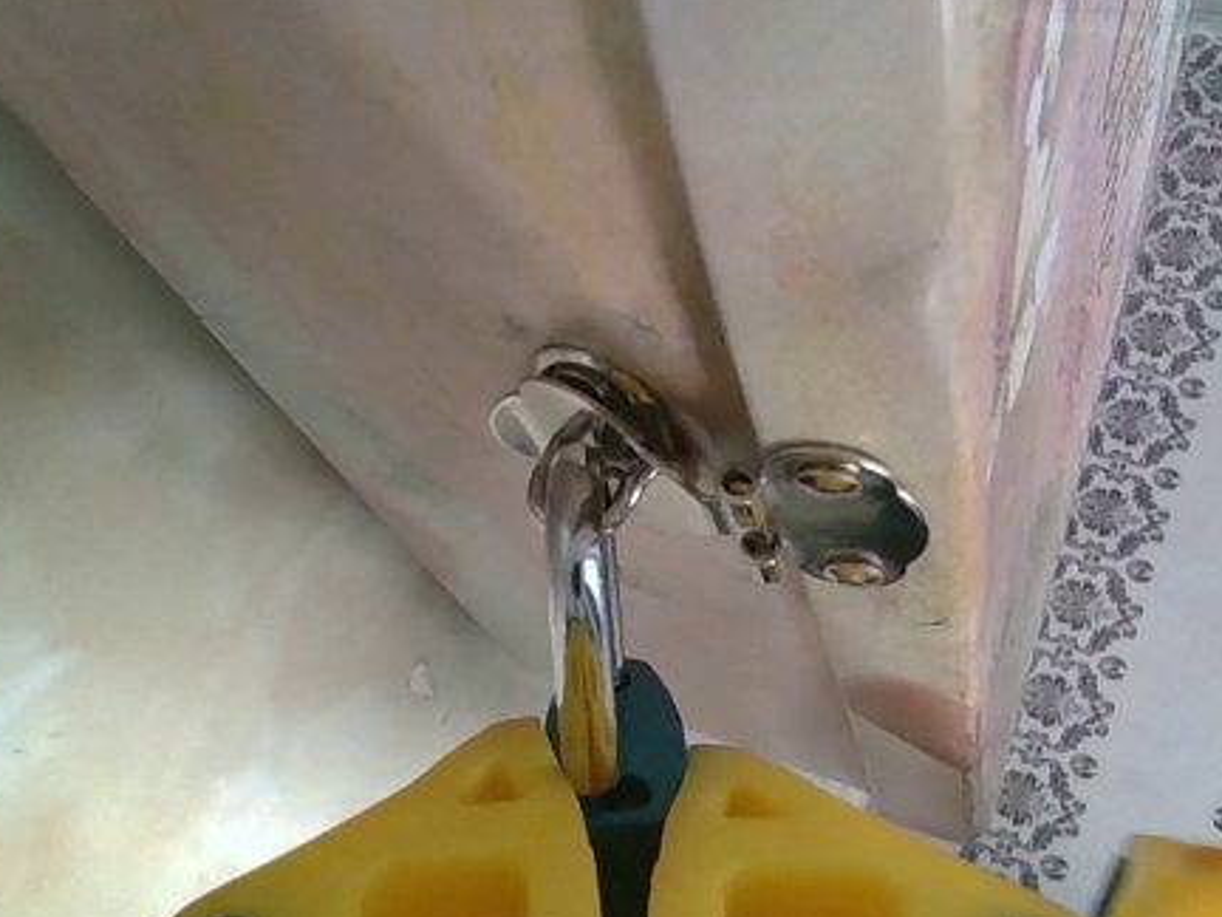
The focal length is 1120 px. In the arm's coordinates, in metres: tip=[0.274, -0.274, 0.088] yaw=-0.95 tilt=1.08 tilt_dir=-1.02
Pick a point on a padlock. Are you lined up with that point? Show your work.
Padlock: at (637, 714)
Spot straight below the gripper: (59, 556)
Gap right in the picture ≈ 0.000 m
Gap up in the picture ≈ 0.011 m (measured in the arm's xy plane; from this camera angle, the point appears below the landing spot)
Picture right, in the arm's axes = (cos(yaw), sin(yaw)) = (cos(-0.95), sin(-0.95)) = (0.582, -0.813)
Picture up, in the arm's axes = (-sin(yaw), cos(yaw)) = (0.813, 0.582)
Move = gap right · picture right + gap up · picture up = 0.000 · (0.582, -0.813) + 0.011 · (0.813, 0.582) = (0.009, 0.006) m
New position = tip + move = (0.274, -0.274) + (0.009, 0.006) = (0.283, -0.268) m
Length of the move = √(0.009² + 0.006²) = 0.011 m
Lined up (within 0.02 m)? 0.011 < 0.02, so yes
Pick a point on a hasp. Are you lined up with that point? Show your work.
Hasp: at (821, 513)
Spot straight below the gripper: (59, 556)
Gap right in the picture ≈ 0.011 m
Gap up in the picture ≈ 0.027 m
Picture right, in the arm's axes = (cos(yaw), sin(yaw)) = (cos(-0.95), sin(-0.95)) = (0.582, -0.813)
Picture up, in the arm's axes = (-sin(yaw), cos(yaw)) = (0.813, 0.582)
Move = gap right · picture right + gap up · picture up = 0.011 · (0.582, -0.813) + 0.027 · (0.813, 0.582) = (0.028, 0.007) m
New position = tip + move = (0.274, -0.274) + (0.028, 0.007) = (0.302, -0.267) m
Length of the move = √(0.028² + 0.007²) = 0.029 m
Lined up (within 0.02 m)? 0.029 ≥ 0.02, so no
